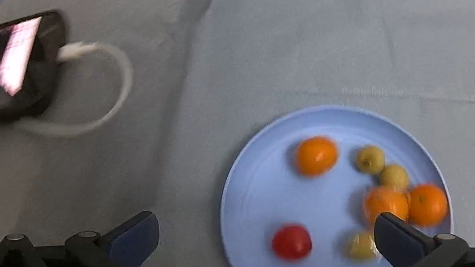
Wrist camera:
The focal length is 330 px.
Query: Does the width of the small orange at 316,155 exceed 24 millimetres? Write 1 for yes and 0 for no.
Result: 1
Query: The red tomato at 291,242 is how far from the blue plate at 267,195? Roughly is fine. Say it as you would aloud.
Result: Forty-nine millimetres.
